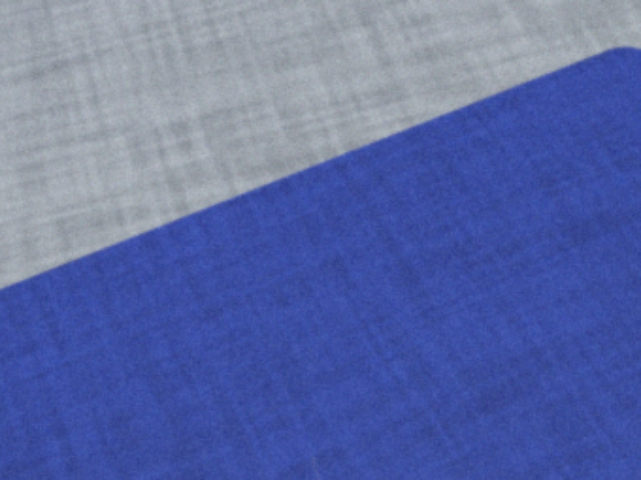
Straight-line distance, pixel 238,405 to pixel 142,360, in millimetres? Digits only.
30

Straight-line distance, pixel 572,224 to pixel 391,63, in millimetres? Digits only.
81

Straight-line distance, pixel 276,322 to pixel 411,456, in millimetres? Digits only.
53

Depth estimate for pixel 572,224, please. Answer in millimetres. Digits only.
326

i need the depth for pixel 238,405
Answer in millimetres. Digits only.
296

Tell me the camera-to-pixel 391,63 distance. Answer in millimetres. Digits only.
366

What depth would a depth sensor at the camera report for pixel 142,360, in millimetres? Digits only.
305

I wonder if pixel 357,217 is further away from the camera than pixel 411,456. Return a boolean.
True

